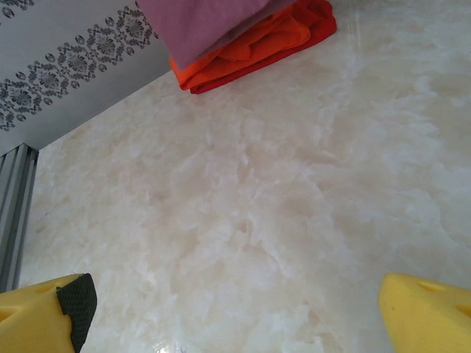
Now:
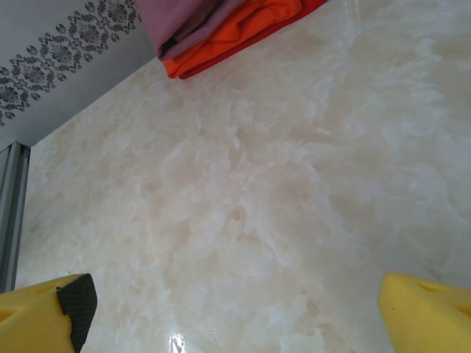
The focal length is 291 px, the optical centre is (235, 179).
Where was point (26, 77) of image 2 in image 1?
[41, 83]
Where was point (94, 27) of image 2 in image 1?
[111, 40]
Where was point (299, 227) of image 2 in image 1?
[302, 242]
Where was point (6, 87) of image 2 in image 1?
[21, 91]
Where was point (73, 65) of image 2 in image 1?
[87, 74]
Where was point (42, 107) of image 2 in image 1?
[53, 111]
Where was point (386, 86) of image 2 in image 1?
[387, 116]
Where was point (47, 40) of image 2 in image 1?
[65, 49]
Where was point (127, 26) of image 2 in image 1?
[143, 42]
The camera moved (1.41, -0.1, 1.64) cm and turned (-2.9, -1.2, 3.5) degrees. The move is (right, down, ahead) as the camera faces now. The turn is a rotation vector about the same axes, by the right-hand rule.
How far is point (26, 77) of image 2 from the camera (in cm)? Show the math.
Match in image 1: (41, 83)
Lens distortion: small
With the camera's turn undone = (41, 83) rotated by (2.9, 1.2, -3.5) degrees = (41, 80)
Parallax in x = 41 - 26 = 15 px
Pixels from centre = 41 - 235 = -194 px
Depth = (focal length * move right - pixels from centre * move ahead) / parallax = (291 * 1.41 - (-194) * 1.64) / 15 = (410.31 - (-318.16)) / 15 = 728.47 / 15 = 48.6 cm
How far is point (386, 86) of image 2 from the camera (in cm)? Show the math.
Match in image 1: (387, 116)
Lens distortion: small
With the camera's turn undone = (387, 116) rotated by (2.9, 1.2, -3.5) degrees = (392, 90)
Parallax in x = 392 - 386 = 6 px, too small to triangulate
Depth by eye ~ 25.7 cm
